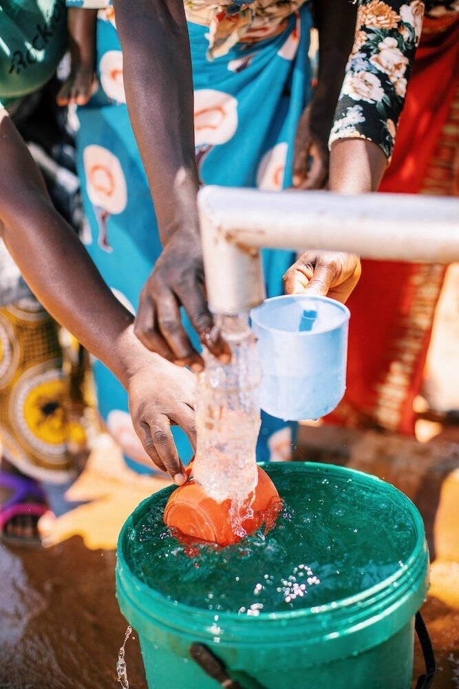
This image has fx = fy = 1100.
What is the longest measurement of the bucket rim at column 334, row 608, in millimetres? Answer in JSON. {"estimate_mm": 287}
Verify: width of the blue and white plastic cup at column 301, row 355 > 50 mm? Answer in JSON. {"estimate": true}
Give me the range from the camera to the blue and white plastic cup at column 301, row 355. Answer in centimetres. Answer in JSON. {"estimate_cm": 103.7}
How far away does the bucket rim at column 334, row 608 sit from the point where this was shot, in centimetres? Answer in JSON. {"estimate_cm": 98.8}
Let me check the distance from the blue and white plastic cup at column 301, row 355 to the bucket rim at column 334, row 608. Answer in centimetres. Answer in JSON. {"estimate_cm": 23.4}
